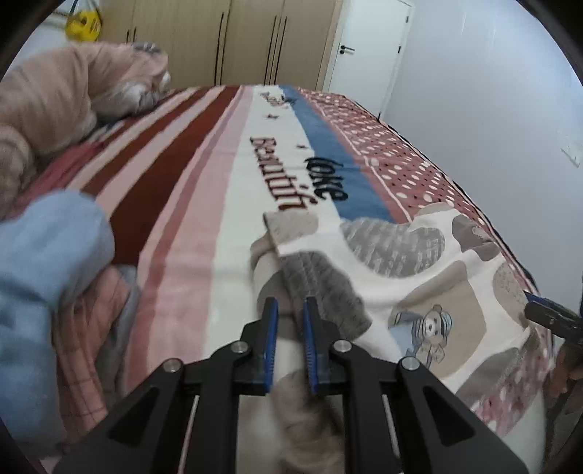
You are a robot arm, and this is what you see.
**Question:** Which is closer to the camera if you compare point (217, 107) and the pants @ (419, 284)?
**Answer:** The pants @ (419, 284).

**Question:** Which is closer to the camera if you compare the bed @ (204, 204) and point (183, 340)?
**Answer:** Point (183, 340).

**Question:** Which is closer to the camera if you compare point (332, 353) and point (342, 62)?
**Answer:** Point (332, 353).

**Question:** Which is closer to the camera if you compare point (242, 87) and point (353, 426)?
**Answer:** Point (353, 426).

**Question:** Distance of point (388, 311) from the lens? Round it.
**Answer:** 14 centimetres.

